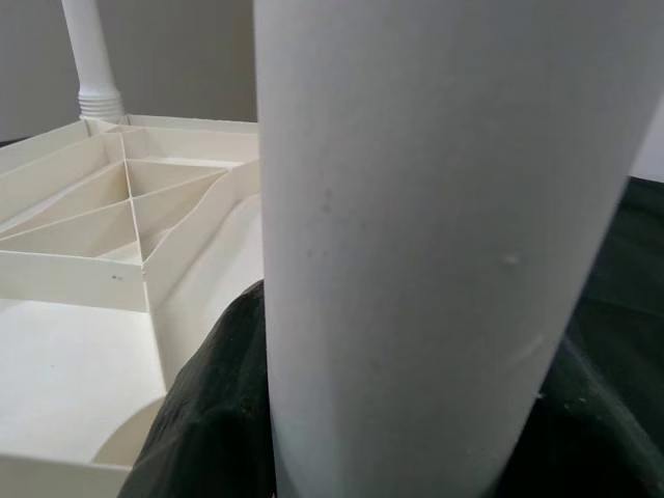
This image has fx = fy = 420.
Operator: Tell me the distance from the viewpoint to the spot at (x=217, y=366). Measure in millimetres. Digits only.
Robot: 61
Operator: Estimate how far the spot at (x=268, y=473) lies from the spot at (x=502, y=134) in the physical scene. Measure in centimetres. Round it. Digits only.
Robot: 5
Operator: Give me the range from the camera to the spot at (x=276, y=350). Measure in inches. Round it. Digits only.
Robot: 2
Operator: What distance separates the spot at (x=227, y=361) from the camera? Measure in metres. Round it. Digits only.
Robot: 0.06
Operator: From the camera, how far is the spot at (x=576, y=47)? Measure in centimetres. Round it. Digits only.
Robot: 4
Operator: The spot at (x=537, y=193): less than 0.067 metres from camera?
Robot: yes
